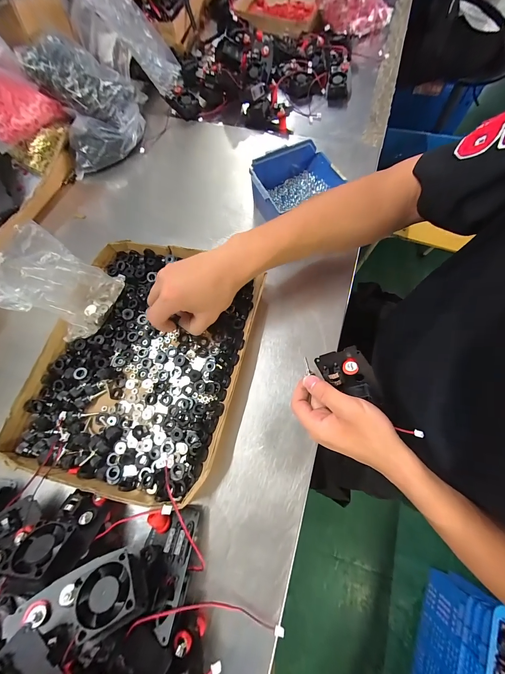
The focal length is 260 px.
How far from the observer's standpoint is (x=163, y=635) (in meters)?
0.234

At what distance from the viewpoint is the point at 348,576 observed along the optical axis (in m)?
0.875

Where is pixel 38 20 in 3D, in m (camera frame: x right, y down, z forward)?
(-0.377, -0.562, 0.466)

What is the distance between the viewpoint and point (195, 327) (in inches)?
13.14

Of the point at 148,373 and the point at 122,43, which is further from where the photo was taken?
the point at 122,43

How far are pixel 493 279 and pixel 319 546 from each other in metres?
1.073

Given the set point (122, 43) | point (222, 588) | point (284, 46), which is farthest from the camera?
point (284, 46)

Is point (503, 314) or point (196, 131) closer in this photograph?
point (503, 314)

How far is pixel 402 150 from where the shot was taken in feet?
3.879

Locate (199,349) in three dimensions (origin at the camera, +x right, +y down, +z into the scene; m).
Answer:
(-0.070, 0.016, 0.360)

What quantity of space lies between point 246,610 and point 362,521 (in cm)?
88.8

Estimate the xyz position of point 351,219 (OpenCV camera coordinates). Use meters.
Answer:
(0.119, -0.140, 0.301)

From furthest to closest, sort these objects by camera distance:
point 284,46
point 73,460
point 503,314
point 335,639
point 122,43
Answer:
point 335,639 > point 284,46 > point 122,43 > point 73,460 > point 503,314

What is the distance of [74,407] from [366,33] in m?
0.990

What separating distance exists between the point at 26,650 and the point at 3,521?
0.132 meters

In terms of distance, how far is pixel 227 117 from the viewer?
56.1 cm

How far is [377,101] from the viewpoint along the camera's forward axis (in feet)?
1.747

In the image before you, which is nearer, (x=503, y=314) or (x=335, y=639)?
(x=503, y=314)

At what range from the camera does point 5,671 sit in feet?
0.601

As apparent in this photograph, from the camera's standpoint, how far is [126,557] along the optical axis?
9.17 inches

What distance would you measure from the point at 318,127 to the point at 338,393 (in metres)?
0.553

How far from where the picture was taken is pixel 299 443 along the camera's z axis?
31.4cm

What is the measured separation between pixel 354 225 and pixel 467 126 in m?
1.549
